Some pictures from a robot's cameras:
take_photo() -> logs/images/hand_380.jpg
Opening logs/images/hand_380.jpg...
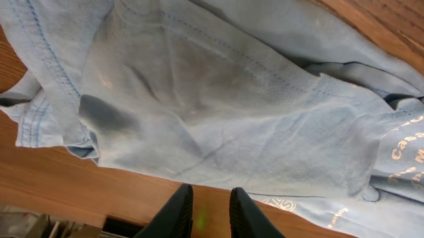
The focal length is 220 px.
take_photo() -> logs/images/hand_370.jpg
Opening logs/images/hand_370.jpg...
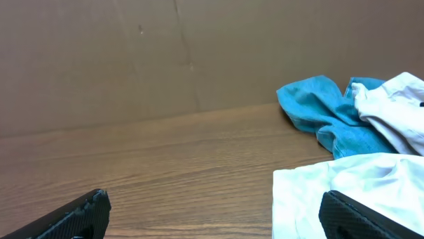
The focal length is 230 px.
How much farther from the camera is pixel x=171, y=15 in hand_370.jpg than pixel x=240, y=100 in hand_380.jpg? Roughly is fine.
0.42 m

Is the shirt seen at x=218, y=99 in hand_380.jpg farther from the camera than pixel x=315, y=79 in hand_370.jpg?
No

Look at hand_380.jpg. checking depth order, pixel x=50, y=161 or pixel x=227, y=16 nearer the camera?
Pixel x=227, y=16

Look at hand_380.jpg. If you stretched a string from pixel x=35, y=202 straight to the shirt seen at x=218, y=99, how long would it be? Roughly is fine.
0.34 m

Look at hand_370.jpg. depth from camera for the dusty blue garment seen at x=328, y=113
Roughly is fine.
0.43 m

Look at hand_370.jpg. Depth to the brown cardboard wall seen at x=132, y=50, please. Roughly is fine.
0.58 m

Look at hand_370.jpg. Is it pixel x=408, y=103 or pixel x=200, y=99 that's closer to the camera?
Pixel x=408, y=103

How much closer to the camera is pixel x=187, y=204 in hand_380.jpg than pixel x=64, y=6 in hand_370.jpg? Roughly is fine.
0.46 m

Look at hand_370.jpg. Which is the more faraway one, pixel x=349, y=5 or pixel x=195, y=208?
Pixel x=349, y=5

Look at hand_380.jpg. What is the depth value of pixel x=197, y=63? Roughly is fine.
0.12 m

